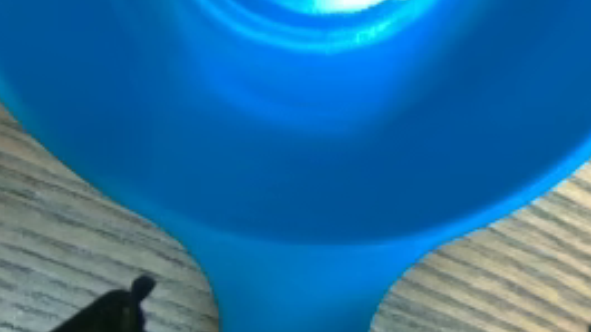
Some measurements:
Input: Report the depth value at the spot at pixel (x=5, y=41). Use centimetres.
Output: 8.0 centimetres from the camera.
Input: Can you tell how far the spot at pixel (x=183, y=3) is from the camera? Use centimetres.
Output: It's 11.9 centimetres away.
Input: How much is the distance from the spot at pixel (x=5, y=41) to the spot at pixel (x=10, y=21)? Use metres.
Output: Straight line: 0.003 metres.
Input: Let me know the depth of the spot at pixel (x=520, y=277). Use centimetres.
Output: I'd estimate 13.9 centimetres.
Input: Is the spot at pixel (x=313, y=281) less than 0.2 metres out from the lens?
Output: Yes
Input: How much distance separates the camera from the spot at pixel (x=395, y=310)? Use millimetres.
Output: The camera is 141 millimetres from the spot at pixel (x=395, y=310).
